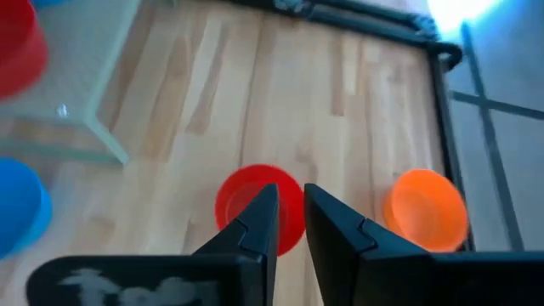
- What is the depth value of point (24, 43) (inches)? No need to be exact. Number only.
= 9
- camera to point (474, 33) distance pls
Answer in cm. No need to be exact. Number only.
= 202
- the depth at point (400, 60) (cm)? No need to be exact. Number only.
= 56
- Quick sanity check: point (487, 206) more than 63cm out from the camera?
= yes
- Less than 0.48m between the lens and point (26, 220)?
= yes
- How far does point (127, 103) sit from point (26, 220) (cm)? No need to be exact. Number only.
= 19
